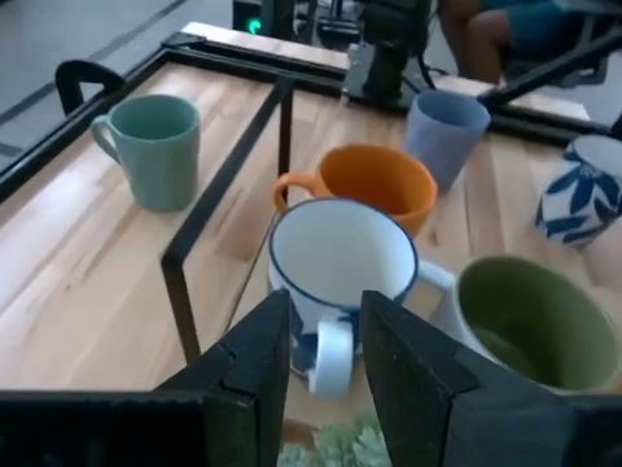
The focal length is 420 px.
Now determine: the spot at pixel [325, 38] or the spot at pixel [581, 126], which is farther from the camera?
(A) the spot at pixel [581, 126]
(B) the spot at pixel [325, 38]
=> (B)
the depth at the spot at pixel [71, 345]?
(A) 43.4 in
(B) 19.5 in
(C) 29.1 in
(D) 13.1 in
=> (D)
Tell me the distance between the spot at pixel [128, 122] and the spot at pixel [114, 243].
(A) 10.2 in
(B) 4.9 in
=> (B)
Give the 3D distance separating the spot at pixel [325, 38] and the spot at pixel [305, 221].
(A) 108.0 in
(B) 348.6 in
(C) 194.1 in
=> (A)
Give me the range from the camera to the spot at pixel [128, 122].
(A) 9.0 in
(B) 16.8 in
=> (B)
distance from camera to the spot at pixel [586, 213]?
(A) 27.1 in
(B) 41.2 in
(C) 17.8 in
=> (C)
